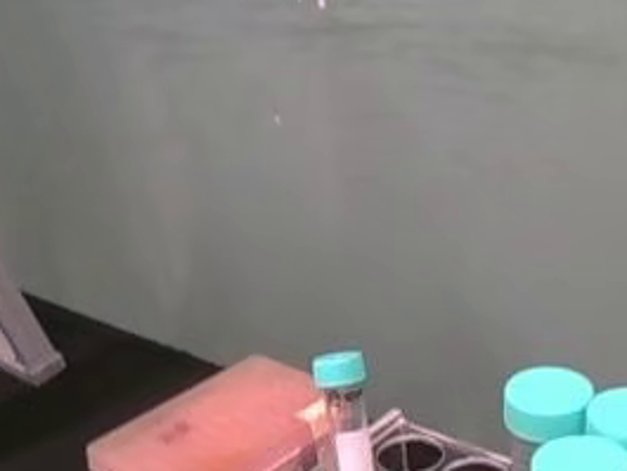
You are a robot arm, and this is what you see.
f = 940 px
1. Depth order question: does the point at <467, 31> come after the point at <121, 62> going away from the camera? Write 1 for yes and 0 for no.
0
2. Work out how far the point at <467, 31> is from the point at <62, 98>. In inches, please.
25.4
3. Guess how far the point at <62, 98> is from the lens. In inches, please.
48.2
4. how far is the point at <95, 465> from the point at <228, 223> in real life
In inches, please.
24.0
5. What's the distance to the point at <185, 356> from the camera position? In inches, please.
26.4
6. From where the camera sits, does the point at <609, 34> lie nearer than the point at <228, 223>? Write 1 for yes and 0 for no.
1
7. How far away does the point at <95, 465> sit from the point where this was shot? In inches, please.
18.8
